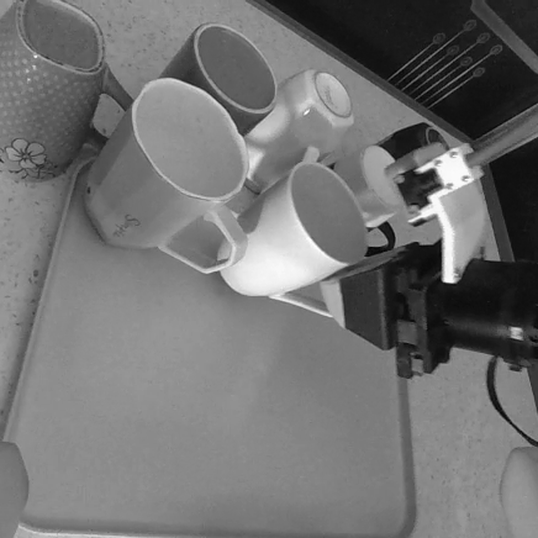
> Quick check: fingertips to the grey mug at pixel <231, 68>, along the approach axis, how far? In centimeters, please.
31.1
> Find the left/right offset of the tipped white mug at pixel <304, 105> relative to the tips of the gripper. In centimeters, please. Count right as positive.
+3.3
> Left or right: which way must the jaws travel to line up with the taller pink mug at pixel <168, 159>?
left
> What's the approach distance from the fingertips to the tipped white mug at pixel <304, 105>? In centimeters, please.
36.4
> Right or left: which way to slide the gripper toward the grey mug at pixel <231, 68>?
left
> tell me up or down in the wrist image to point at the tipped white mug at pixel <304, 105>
up
